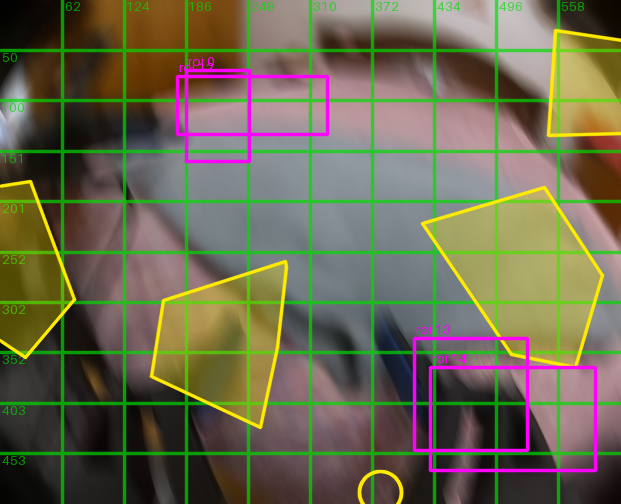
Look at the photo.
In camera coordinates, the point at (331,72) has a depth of 1.359 m.
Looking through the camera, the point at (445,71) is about 1.291 m away.
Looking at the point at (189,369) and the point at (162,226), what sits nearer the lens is the point at (189,369).
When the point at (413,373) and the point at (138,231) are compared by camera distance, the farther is the point at (138,231).
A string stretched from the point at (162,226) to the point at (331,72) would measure 1.785 m.
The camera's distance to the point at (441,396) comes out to 0.059 m.
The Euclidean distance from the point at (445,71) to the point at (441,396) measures 2.265 m.
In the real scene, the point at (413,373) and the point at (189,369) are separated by 0.079 m, point to point.
